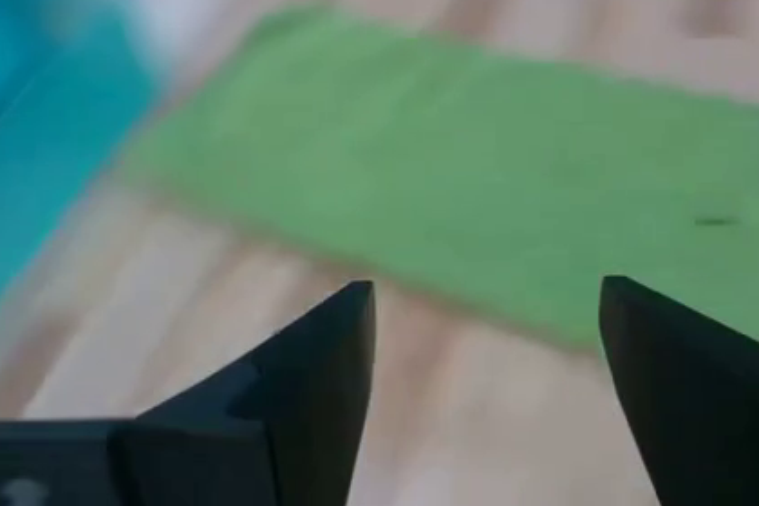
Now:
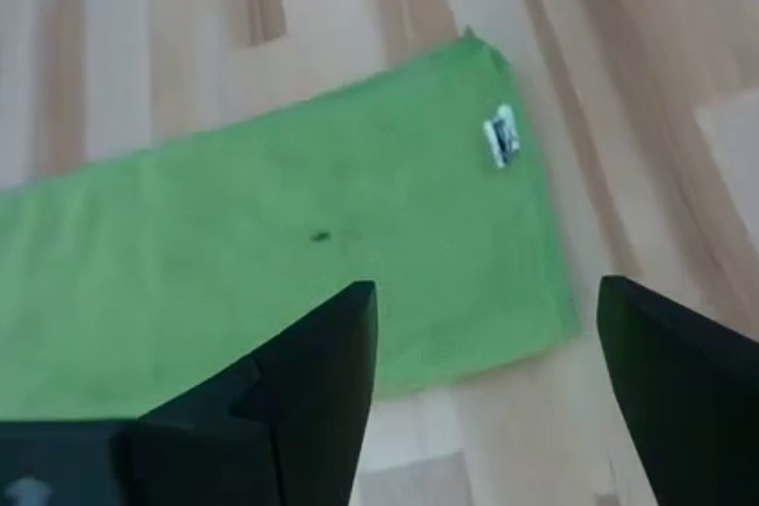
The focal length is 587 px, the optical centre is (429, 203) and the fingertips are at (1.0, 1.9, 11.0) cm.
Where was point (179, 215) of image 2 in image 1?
[562, 129]
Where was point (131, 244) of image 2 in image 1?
[504, 129]
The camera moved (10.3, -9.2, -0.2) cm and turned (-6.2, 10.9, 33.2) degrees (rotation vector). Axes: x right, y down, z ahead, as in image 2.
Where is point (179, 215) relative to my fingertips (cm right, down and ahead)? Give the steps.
Same point in image 1: (562, 129)
Lens distortion: small
Corrected for the turn = (562, 129) rotated by (6.2, -10.9, -33.2) degrees = (376, 38)
Disparity in x = 376 - 179 = 197 px
Pixels from centre = 376 - 429 = -53 px
Depth = (focal length · move right - pixels from centre · move ahead) / disparity = (587 · 10.3 - (-53) · (-0.2)) / 197 = (6046.1 - 10.6) / 197 = 6035.5 / 197 = 30.6 cm
Right of the camera = (x - centre x) · depth / focal length = (179 - 429) · 30.6 / 587 = -13.0 cm
Down from the camera = (y - centre y) · depth / focal length = (215 - 203) · 30.6 / 587 = 0.6 cm
Offset = (right, down, depth) - fingertips = (-13.0, 0.6, 30.6) - (1.0, 1.9, 11.0) = (-14.0, -1.3, 19.6) cm
If I closed now, would that point be between the fingertips? no
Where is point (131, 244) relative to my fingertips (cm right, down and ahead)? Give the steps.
Same point in image 1: (504, 129)
Lens distortion: small
Corrected for the turn = (504, 129) rotated by (6.2, -10.9, -33.2) degrees = (326, 69)
Disparity in x = 326 - 131 = 195 px
Pixels from centre = 326 - 429 = -103 px
Depth = (focal length · move right - pixels from centre · move ahead) / disparity = (587 · 10.3 - (-103) · (-0.2)) / 195 = (6046.1 - 20.6) / 195 = 6025.5 / 195 = 30.9 cm
Right of the camera ≈ -15.9 cm
Down from the camera ≈ 2.2 cm
Offset = (right, down, depth) - fingertips = (-15.9, 2.2, 30.9) - (1.0, 1.9, 11.0) = (-16.9, 0.3, 19.9) cm
If I closed now, would that point be between the fingertips? no
